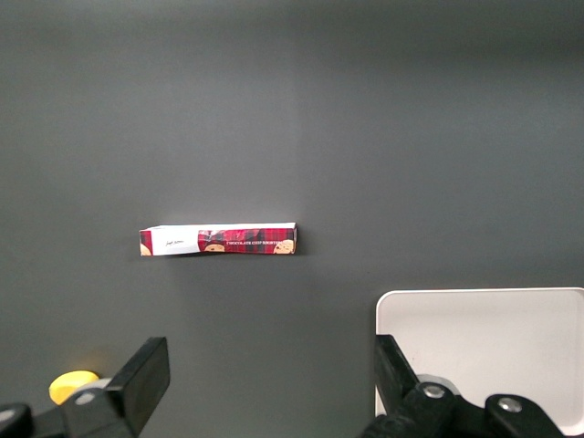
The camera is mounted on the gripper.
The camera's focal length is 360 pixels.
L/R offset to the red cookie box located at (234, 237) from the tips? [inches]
3.0 in to the left
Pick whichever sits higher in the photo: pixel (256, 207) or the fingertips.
pixel (256, 207)
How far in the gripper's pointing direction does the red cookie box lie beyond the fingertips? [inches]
14.2 in
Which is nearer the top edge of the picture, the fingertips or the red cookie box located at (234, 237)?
the red cookie box located at (234, 237)
